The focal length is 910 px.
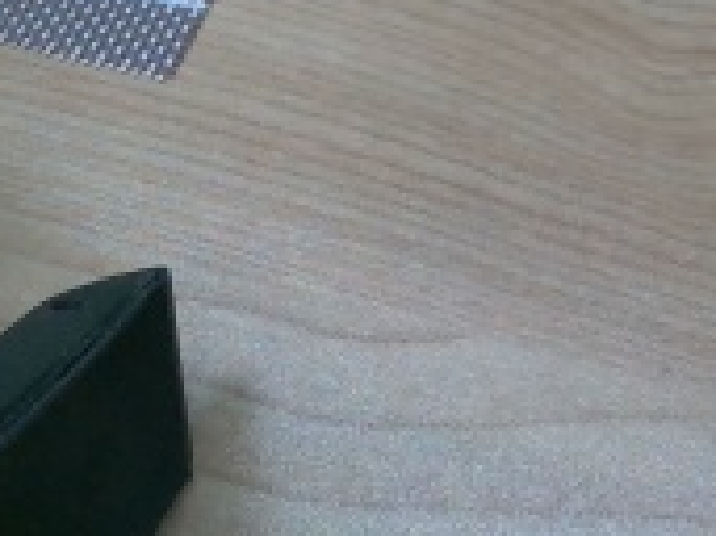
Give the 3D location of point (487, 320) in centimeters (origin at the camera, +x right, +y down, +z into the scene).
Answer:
(1.6, 0.6, 10.6)

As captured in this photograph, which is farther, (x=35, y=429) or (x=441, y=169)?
(x=441, y=169)

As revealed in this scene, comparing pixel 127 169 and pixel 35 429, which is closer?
pixel 35 429

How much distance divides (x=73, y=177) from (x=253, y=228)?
0.025m

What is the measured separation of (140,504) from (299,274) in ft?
0.122

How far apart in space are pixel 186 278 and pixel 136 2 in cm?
4.6

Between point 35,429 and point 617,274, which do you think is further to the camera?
point 617,274

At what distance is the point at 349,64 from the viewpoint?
126 millimetres

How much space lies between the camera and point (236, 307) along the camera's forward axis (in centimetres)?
11.2

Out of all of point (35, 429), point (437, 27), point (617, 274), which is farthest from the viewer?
point (437, 27)

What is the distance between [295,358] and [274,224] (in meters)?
0.018

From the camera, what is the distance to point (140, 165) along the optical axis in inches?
4.85

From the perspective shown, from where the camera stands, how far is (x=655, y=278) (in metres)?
0.106

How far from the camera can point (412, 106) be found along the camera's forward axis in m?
0.121

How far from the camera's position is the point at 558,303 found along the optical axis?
106 millimetres

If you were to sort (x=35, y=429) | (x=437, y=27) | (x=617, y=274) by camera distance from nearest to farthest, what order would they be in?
(x=35, y=429) < (x=617, y=274) < (x=437, y=27)

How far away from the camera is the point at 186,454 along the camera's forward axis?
0.102 metres

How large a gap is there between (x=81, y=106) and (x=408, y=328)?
0.056 m

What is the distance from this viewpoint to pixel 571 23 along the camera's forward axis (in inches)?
4.88

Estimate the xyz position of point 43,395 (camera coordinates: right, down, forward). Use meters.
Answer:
(-0.022, 0.009, 0.070)

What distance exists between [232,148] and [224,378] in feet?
0.103

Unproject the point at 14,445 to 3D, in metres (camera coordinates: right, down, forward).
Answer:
(-0.023, 0.012, 0.066)

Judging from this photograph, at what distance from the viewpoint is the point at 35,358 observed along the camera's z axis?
2.92 inches
